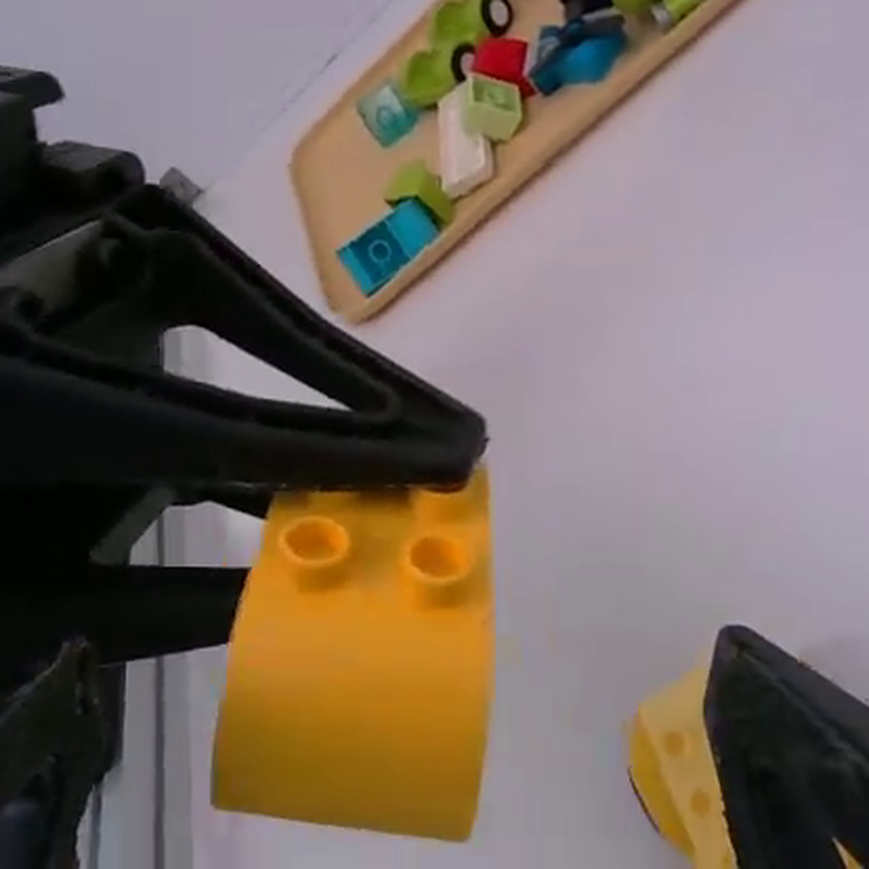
Q1. Compute the x-y correction (tool frame, no approach) needed to point the gripper at the yellow block seen at x=359, y=660.
A1. 0.5 cm to the left and 0.2 cm up

Q2. Camera-to-yellow block seen at x=359, y=660 range?
A2. 9.5 cm

